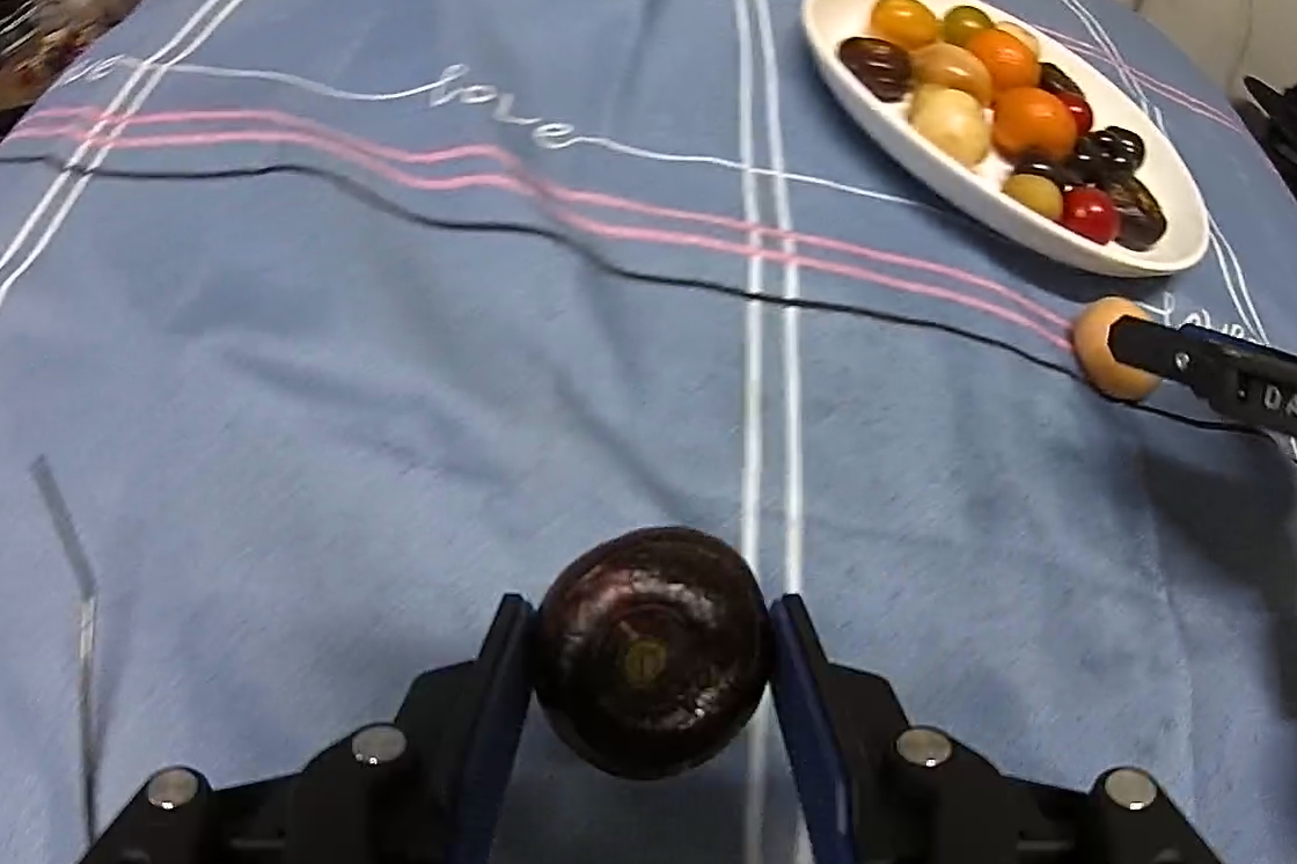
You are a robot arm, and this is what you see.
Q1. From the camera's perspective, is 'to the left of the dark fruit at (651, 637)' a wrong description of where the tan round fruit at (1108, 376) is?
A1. yes

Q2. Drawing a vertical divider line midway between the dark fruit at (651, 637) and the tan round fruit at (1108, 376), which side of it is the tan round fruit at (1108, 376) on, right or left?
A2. right

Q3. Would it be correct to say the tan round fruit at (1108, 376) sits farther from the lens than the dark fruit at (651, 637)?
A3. yes

